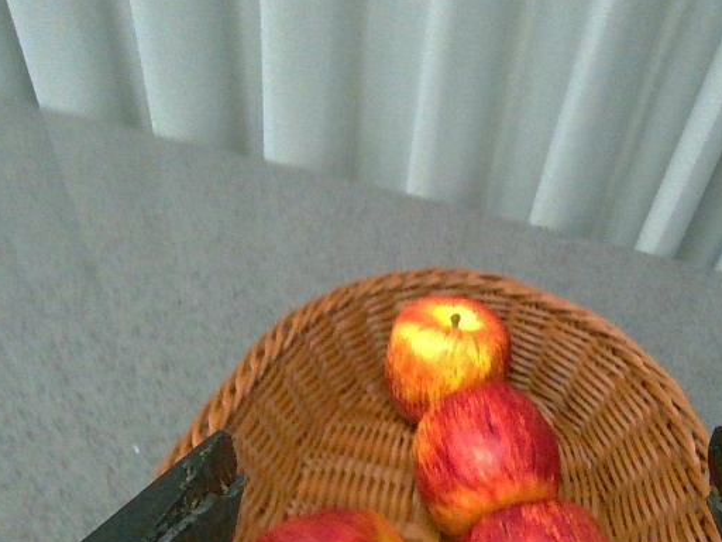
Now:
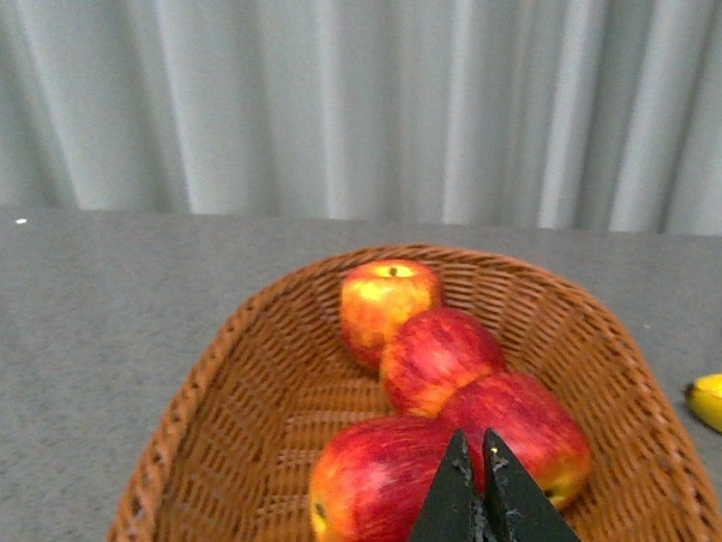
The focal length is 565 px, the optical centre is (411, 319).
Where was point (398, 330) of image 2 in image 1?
[440, 403]
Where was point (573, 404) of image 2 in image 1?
[629, 524]
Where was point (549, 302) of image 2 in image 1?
[629, 386]
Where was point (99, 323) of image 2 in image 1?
[141, 283]
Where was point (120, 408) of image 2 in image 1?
[139, 397]
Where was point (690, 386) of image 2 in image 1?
out of view
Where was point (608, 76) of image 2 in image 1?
out of view
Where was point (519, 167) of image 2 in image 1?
[631, 176]
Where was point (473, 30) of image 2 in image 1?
[615, 11]
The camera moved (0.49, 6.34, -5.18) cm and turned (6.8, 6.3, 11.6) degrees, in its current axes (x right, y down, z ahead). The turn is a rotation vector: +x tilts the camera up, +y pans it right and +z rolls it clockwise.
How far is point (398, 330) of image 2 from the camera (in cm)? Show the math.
In image 1: (440, 403)
Lens distortion: small
Corrected for the turn = (440, 403) rotated by (-6.8, -6.3, -11.6) degrees = (402, 471)
Parallax in y = 471 − 330 = 141 px
Pixels from centre = 471 − 319 = 152 px
Depth = (focal length × move down − pixels from centre × move ahead) / parallax = (565 × 6.34 − 152 × (-5.18)) / 141 = (3582.1 − (-787.36)) / 141 = 4369.46 / 141 = 31.0 cm
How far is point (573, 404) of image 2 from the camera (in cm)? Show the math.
In image 1: (629, 524)
Lens distortion: small
Corrected for the turn = (629, 524) rotated by (-6.8, -6.3, -11.6) degrees = (612, 550)
Parallax in y = 550 − 404 = 146 px
Pixels from centre = 550 − 319 = 231 px
Depth = (focal length × move down − pixels from centre × move ahead) / parallax = (565 × 6.34 − 231 × (-5.18)) / 146 = (3582.1 − (-1196.58)) / 146 = 4778.68 / 146 = 32.7 cm
